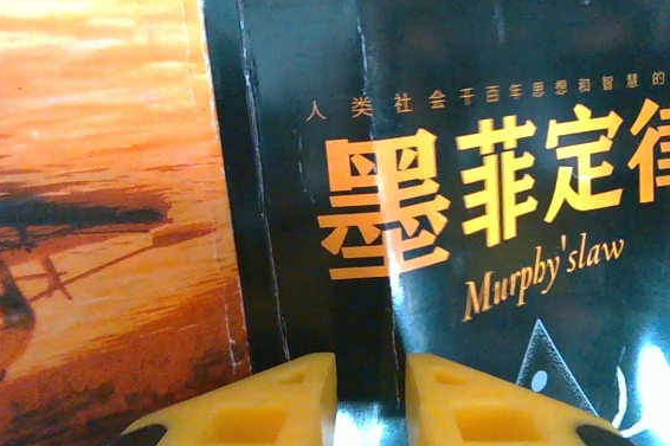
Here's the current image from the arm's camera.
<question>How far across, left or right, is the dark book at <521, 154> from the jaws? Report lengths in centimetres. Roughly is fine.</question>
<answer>right 3</answer>
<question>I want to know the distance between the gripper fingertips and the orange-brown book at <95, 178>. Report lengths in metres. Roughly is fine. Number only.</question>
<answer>0.06</answer>
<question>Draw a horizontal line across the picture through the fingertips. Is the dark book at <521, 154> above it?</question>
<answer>yes</answer>
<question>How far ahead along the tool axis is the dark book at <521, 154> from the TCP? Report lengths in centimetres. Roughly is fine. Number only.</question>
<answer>3</answer>
